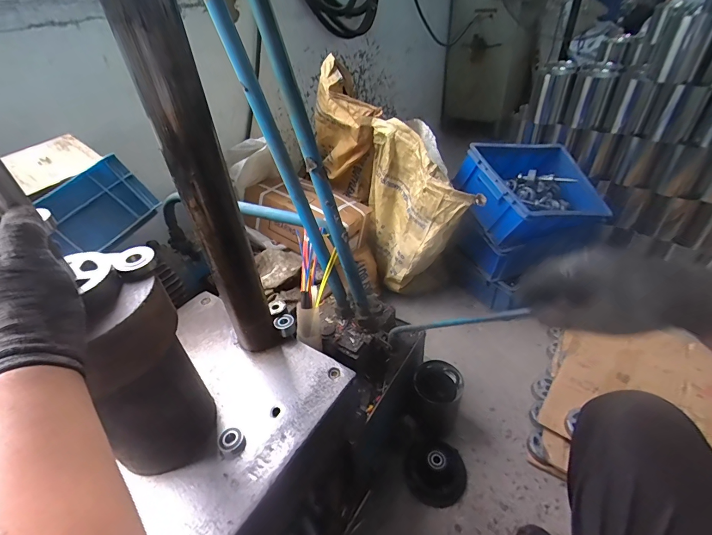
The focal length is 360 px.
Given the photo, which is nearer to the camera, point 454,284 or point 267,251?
point 267,251

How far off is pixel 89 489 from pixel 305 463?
2.313 ft

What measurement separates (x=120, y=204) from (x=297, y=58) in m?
0.982

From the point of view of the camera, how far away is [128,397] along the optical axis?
37.0 cm

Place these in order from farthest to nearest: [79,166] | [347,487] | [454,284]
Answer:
[454,284], [347,487], [79,166]

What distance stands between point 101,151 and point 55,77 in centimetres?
16.4

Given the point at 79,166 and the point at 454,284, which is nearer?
the point at 79,166

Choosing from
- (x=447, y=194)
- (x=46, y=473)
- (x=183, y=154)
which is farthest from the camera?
(x=447, y=194)

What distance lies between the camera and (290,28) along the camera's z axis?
4.067ft

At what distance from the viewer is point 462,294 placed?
134.7cm

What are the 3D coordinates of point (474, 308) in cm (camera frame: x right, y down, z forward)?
(44.0, 15.3, 132.9)

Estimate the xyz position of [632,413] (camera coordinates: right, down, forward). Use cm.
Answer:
(36.3, 19.2, 47.0)

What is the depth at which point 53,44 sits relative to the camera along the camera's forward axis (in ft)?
2.437

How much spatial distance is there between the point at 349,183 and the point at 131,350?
3.529 feet

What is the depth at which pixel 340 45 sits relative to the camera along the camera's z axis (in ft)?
4.987

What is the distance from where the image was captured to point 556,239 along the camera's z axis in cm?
105.6

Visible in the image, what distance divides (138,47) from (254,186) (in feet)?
2.953

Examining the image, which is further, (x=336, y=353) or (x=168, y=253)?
(x=168, y=253)

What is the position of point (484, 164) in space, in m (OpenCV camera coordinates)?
(0.374, -0.300, 1.040)

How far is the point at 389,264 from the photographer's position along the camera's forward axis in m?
1.257

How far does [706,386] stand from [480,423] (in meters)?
0.550

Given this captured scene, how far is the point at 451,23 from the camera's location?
90.72 inches

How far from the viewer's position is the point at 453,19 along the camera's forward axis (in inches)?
89.55
